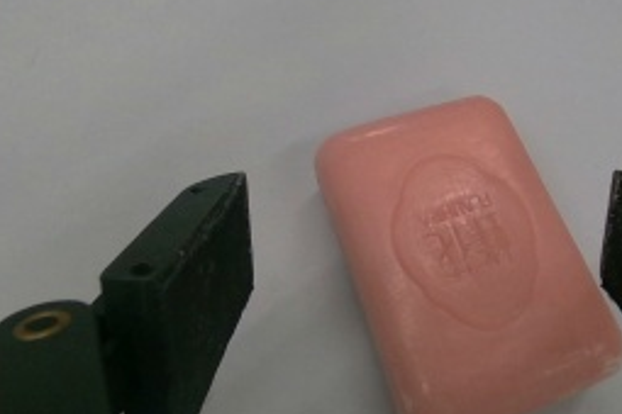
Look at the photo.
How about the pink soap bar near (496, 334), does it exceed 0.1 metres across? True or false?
false
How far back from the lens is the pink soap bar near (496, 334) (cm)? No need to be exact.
approx. 11 centimetres
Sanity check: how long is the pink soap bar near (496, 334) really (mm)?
approx. 75 millimetres
